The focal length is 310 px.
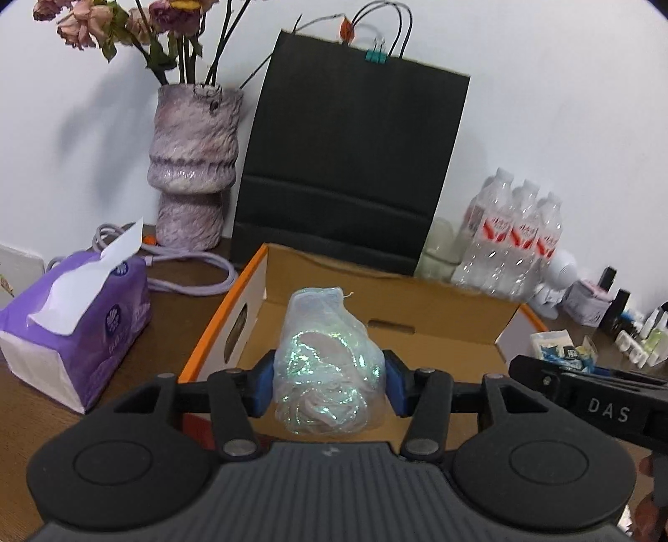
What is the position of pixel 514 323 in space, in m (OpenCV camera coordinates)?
(0.234, 0.055, 0.350)

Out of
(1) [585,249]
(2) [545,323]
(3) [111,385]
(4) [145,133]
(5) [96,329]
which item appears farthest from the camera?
(1) [585,249]

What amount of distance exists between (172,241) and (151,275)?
0.08 meters

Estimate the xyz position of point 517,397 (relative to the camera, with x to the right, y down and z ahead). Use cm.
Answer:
(5.7, 3.6, 7.9)

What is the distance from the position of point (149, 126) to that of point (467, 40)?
1.836 feet

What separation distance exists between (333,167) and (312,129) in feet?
0.18

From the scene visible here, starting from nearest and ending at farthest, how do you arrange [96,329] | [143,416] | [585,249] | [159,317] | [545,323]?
1. [143,416]
2. [96,329]
3. [159,317]
4. [545,323]
5. [585,249]

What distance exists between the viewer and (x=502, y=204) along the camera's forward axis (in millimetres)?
451

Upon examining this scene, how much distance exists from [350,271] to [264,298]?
4.07 inches

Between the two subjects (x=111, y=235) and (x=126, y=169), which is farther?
(x=126, y=169)

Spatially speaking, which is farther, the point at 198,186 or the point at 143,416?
the point at 198,186

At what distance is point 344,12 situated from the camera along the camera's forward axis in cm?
35.1

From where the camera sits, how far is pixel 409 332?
1.204ft

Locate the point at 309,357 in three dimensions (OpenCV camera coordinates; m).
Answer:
(-0.009, 0.033, 0.130)

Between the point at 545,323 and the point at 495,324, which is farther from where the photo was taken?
the point at 545,323

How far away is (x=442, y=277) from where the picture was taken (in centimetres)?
49.4

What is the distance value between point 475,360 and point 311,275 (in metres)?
0.22

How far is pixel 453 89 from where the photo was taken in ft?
1.02

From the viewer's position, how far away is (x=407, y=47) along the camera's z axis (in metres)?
0.38

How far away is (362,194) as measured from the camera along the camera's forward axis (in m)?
0.38

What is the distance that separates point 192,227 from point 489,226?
0.46 metres

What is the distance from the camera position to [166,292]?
328 millimetres

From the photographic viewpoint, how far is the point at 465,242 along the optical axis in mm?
490
